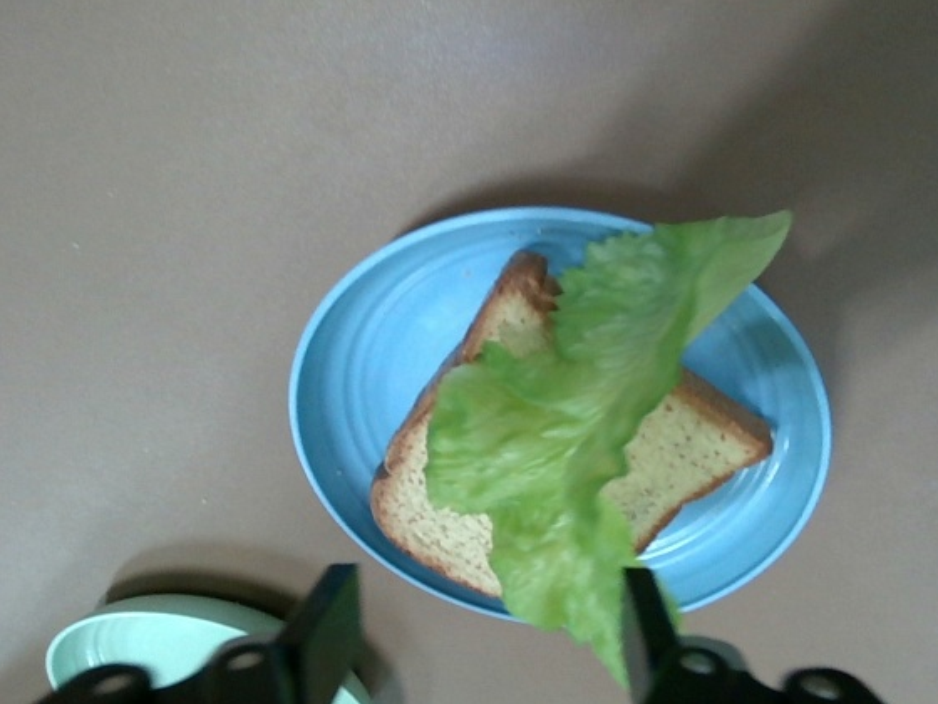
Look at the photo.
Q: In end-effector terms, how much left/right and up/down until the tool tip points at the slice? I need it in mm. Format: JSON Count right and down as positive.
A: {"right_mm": 68, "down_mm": -26}
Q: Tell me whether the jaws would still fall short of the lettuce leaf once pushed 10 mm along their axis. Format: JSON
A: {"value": true}
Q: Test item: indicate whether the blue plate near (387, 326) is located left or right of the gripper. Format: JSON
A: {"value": "left"}
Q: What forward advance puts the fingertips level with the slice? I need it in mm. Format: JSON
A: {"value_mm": 65}
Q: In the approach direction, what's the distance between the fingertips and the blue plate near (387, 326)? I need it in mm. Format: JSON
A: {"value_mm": 83}
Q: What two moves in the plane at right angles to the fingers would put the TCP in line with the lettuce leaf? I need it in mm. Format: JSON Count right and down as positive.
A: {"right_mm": 9, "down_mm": -37}
